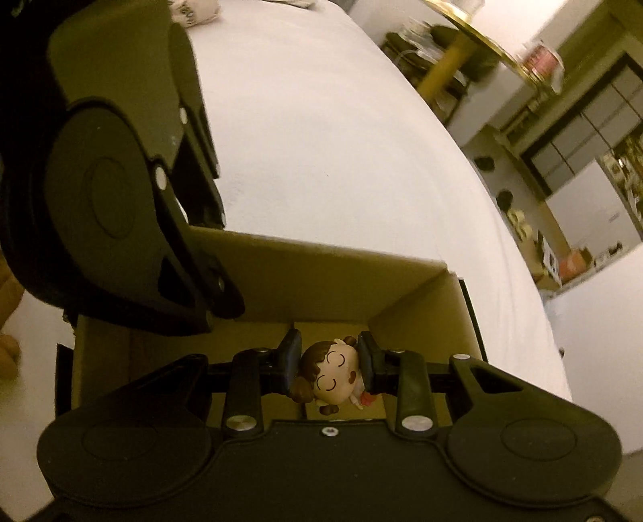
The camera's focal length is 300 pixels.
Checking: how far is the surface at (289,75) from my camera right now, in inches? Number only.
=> 17.5
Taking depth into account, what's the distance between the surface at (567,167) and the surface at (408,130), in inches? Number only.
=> 113.2
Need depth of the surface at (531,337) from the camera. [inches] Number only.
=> 16.2
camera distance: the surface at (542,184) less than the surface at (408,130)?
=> no
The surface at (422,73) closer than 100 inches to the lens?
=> yes
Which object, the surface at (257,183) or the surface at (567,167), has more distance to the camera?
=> surface at (567,167)
